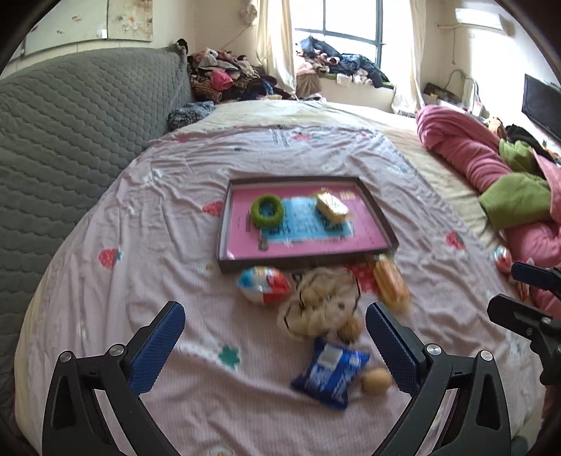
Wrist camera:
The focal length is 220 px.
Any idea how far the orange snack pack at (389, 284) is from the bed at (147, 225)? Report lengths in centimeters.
Close to 46.7cm.

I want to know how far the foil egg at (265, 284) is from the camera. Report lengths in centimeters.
Close to 27.0cm.

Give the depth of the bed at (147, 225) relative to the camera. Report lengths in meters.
Looks like 0.405m.

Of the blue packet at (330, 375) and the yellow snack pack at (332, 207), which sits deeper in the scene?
The yellow snack pack is more distant.

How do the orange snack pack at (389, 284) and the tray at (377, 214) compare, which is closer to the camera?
It looks like the orange snack pack is nearer.

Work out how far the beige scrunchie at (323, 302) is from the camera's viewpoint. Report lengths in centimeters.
The camera is 25.1cm from the beige scrunchie at (323, 302).

